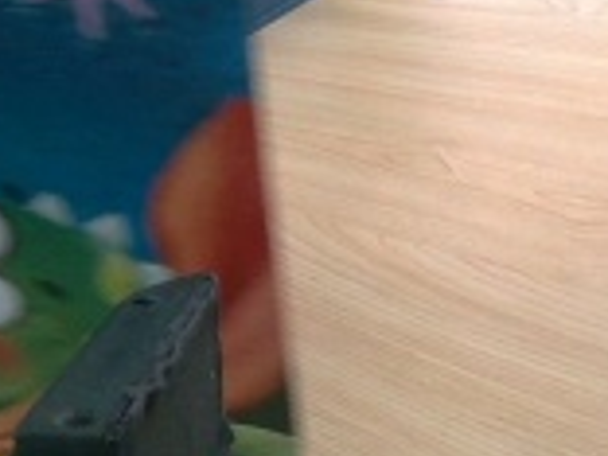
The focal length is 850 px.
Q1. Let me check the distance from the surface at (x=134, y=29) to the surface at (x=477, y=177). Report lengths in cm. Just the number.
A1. 22.4

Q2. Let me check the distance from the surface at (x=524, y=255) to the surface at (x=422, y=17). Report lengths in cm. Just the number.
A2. 23.6

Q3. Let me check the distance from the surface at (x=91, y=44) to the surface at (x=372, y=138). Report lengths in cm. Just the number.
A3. 25.2

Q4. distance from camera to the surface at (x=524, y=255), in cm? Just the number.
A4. 28.9

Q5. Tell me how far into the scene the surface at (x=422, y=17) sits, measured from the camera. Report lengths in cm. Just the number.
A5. 48.6

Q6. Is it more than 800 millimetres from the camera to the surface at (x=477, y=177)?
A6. No.

